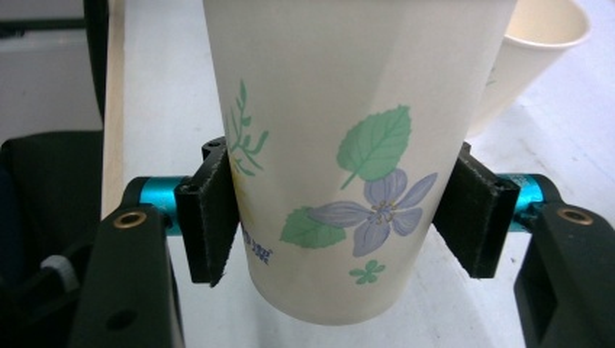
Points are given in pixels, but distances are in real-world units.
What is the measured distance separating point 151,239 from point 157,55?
0.225 metres

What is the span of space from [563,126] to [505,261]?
0.134 meters

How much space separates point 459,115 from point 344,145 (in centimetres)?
2.5

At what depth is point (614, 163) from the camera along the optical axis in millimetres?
219

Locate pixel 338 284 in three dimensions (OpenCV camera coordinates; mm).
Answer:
(8, 30, 85)

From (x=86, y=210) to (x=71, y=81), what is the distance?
103.2cm

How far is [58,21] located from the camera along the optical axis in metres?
1.179

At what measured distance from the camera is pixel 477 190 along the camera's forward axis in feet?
0.245

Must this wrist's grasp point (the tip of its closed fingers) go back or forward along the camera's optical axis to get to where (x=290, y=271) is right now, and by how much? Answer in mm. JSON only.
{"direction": "back", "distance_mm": 27}

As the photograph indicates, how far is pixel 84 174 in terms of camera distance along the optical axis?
0.946 feet

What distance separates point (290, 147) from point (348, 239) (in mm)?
28

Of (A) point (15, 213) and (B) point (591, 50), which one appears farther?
(B) point (591, 50)

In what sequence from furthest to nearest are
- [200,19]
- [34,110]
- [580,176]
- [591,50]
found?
[34,110] > [591,50] > [200,19] > [580,176]

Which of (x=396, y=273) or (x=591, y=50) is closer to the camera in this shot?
(x=396, y=273)

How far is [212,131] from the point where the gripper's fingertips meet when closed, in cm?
12.1

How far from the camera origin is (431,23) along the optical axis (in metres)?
0.049

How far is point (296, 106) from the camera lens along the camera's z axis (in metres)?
0.058

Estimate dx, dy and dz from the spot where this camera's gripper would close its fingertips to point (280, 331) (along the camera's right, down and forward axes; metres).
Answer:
(-0.021, 0.066, 0.032)

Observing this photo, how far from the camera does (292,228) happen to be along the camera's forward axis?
0.076 meters

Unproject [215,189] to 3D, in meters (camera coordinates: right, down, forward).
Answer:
(-0.023, 0.004, 0.078)

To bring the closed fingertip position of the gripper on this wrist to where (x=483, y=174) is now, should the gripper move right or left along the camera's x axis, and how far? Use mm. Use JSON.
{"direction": "right", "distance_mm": 33}

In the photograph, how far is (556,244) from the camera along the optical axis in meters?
0.057

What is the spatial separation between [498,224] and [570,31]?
16.1 cm

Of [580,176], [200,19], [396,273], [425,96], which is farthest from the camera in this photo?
[200,19]

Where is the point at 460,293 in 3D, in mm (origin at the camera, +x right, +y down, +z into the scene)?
(78, 62, 160)

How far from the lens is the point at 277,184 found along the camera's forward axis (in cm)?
7.0

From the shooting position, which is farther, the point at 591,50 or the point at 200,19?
the point at 591,50
